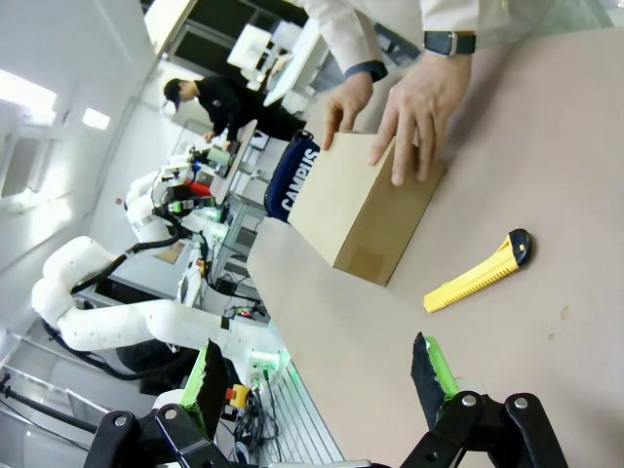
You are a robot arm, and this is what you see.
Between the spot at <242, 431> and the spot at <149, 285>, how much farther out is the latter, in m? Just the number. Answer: 4.70
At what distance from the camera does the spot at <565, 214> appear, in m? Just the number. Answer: 0.26
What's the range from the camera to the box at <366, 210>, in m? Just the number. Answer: 0.44
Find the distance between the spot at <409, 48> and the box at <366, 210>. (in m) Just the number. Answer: 2.55
